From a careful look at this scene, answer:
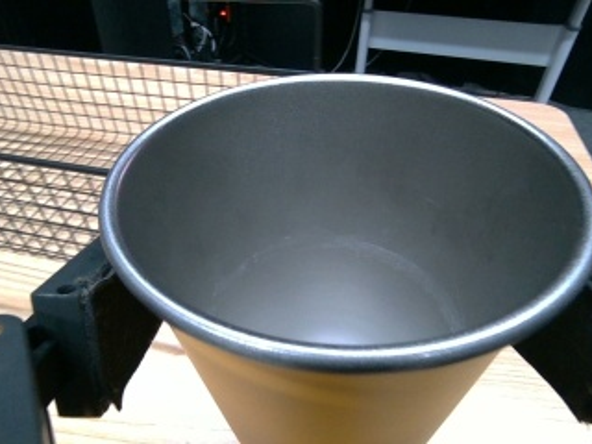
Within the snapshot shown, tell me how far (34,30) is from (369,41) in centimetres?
121.7

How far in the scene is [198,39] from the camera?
1735 millimetres

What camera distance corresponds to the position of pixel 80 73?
1.526ft

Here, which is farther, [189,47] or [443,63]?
[443,63]

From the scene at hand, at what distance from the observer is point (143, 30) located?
1426 mm

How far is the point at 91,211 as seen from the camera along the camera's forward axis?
0.277 m

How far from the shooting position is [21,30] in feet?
4.269

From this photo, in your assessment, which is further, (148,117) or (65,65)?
(65,65)

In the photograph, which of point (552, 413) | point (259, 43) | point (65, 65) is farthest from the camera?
point (259, 43)

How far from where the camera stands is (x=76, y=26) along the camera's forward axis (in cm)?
129.8

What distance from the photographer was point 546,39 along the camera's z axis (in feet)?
4.861

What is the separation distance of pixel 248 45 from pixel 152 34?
0.611 meters

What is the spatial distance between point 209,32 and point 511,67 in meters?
1.385

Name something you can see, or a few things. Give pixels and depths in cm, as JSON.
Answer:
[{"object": "held cup", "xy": [345, 269], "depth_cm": 12.0}]

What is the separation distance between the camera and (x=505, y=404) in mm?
180

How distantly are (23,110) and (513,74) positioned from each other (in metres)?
2.047

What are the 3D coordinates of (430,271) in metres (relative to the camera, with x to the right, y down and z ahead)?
(0.035, 0.013, 0.105)

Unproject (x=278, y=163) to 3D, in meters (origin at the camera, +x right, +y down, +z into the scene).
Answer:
(-0.005, -0.015, 0.103)
